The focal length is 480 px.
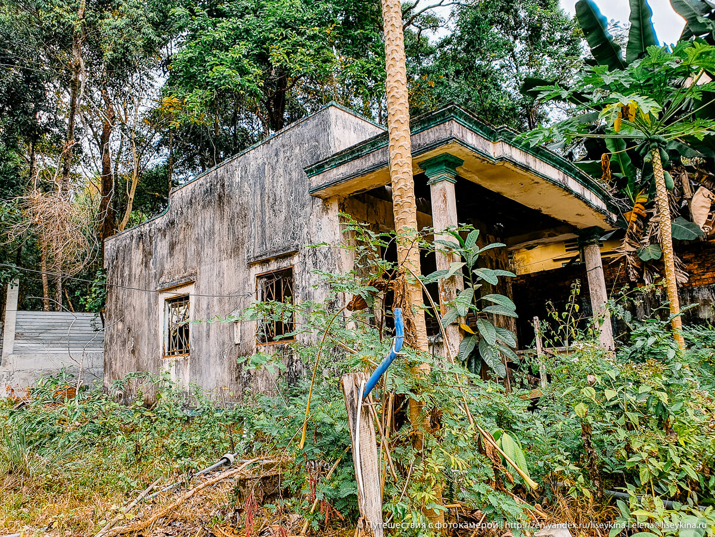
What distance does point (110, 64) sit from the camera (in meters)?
14.7

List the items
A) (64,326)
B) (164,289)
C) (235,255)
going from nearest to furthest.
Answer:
1. (235,255)
2. (164,289)
3. (64,326)

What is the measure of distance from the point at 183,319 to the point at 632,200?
8338 millimetres

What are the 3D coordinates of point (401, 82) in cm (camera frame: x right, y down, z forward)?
(32, -135, 347)

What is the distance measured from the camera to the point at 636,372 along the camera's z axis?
11.3 feet

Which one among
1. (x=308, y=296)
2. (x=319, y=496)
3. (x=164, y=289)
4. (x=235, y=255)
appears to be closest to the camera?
(x=319, y=496)

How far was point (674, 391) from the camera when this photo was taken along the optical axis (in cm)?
326

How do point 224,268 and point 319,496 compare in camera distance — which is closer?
point 319,496

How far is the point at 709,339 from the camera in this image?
534 cm

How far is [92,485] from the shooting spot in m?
4.59

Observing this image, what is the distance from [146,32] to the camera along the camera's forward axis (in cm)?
1388

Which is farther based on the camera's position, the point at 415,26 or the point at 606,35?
the point at 415,26

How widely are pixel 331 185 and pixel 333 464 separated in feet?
12.8

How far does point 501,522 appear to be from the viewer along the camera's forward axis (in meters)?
2.77

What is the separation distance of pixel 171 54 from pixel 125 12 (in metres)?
1.78

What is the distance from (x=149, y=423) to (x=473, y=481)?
430cm

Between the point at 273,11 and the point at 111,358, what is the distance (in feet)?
32.0

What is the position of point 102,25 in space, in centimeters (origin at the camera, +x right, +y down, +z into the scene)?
(-745, -710, 1404)

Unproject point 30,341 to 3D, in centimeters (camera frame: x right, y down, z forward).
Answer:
(-901, 201, 1323)

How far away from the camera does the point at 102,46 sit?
14.2 metres

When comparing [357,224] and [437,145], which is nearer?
[357,224]

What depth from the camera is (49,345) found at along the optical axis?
1359cm

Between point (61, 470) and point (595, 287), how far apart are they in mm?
7737
